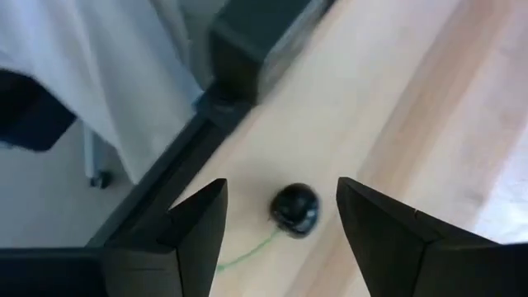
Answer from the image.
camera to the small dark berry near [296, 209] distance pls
5.3in.
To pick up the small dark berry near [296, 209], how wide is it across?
1.0in.
